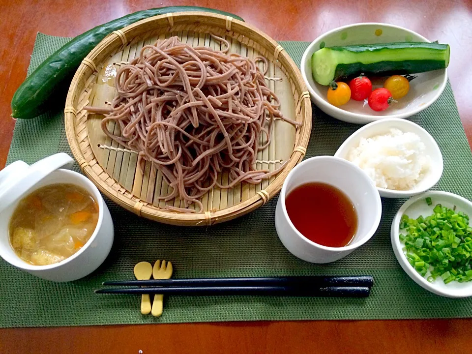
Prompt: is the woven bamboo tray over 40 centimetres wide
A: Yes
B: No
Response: B: No

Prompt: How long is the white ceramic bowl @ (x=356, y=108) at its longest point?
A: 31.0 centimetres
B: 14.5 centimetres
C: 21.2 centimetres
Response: B: 14.5 centimetres

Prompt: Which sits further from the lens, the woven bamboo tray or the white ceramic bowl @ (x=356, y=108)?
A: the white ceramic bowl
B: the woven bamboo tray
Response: A: the white ceramic bowl

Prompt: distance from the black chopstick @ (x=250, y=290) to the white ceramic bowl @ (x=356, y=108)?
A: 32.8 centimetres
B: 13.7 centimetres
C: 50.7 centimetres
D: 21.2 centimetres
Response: D: 21.2 centimetres

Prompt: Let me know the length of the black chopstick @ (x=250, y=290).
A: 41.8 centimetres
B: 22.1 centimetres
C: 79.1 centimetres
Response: B: 22.1 centimetres

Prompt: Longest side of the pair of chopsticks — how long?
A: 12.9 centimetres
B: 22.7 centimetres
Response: B: 22.7 centimetres

